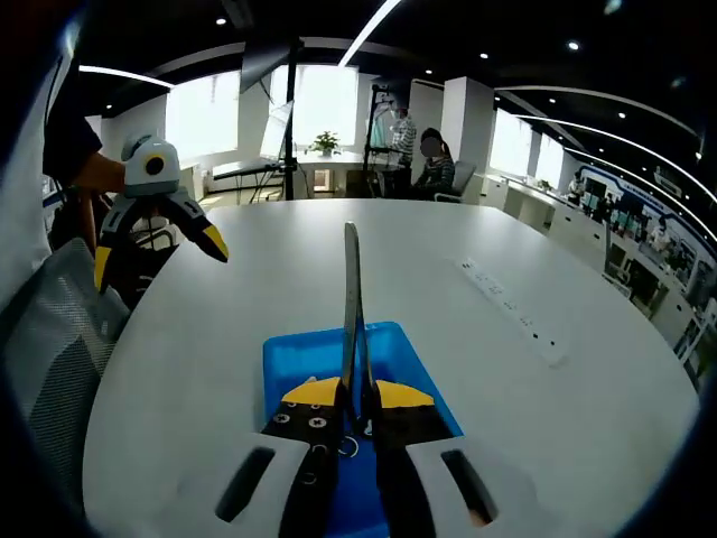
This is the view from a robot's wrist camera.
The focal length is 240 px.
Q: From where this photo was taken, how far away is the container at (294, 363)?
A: 197 mm
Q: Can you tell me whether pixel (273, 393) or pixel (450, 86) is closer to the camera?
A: pixel (273, 393)
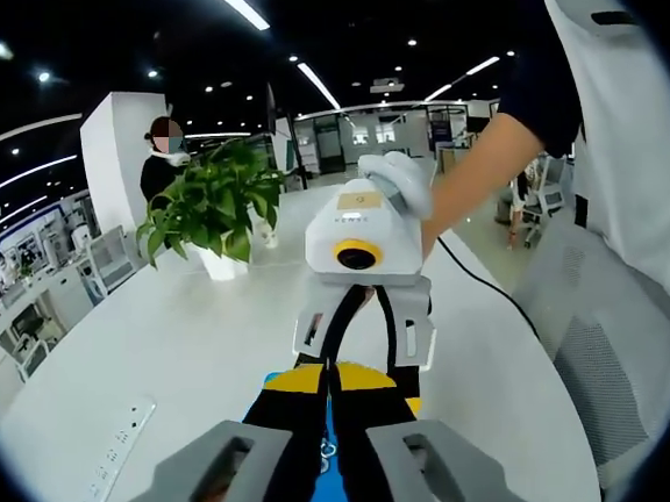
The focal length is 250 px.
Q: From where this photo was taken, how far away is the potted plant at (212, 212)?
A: 474 mm
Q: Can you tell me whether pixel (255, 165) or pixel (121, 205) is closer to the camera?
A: pixel (255, 165)
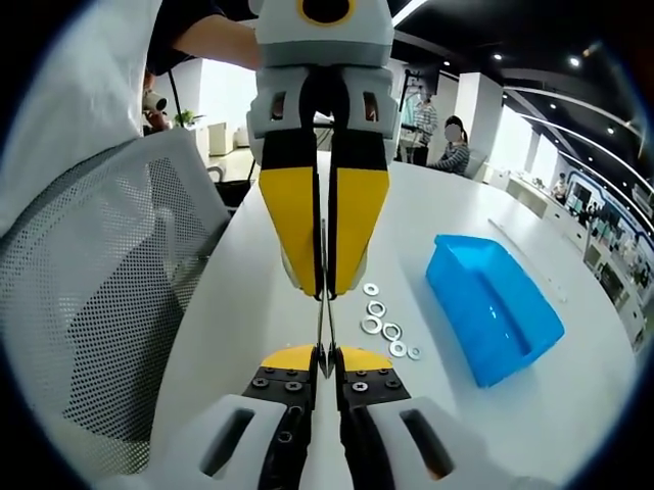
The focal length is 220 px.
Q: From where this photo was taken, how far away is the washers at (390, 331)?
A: 176 mm
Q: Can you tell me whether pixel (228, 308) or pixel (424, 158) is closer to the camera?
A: pixel (228, 308)
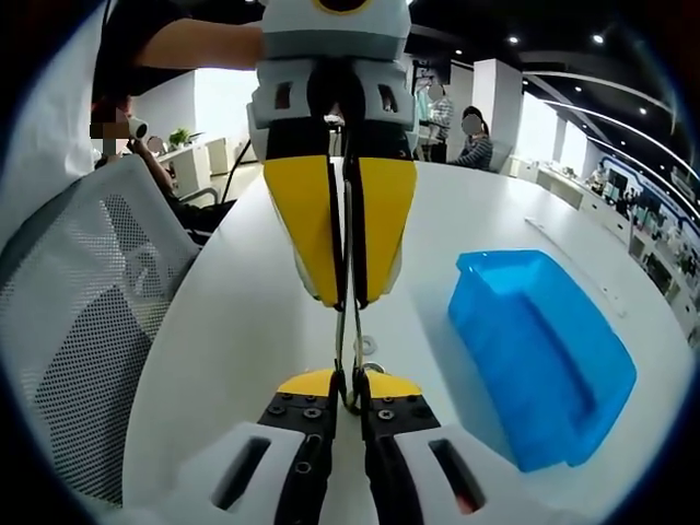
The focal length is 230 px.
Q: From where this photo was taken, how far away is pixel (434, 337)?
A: 162 mm
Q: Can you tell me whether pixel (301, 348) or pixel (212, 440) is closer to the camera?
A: pixel (212, 440)
